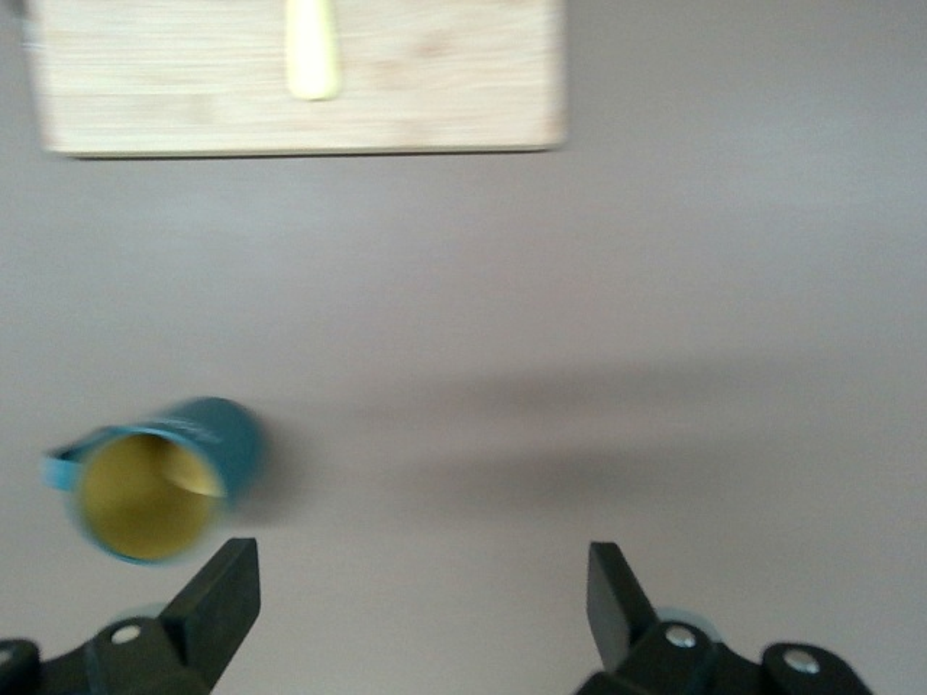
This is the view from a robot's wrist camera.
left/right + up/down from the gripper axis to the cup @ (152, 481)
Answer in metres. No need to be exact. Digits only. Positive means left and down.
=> (+0.20, +0.05)
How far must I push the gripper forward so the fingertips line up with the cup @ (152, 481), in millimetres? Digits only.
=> 208
